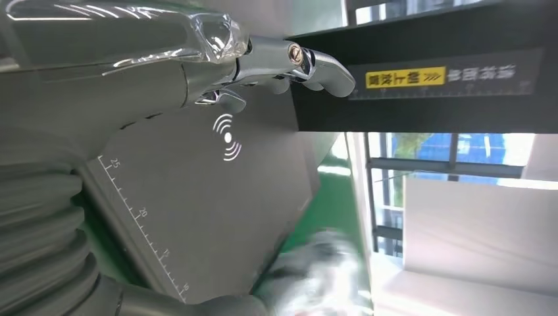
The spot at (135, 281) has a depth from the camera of 23.4 centimetres.
